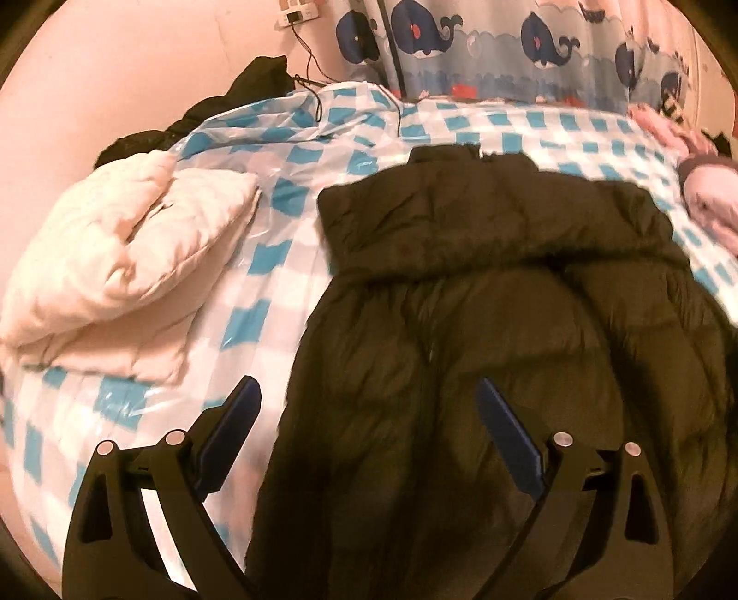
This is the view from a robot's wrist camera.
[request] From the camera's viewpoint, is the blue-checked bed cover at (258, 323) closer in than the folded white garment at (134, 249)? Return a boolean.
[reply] false
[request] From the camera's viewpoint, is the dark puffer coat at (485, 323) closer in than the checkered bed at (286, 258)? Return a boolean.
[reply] true
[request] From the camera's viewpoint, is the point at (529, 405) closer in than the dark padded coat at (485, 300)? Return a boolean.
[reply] true
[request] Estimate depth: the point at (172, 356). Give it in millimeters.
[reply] about 217 mm
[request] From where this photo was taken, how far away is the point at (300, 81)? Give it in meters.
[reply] about 0.544 m
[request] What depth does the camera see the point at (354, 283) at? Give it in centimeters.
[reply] about 24.2 cm
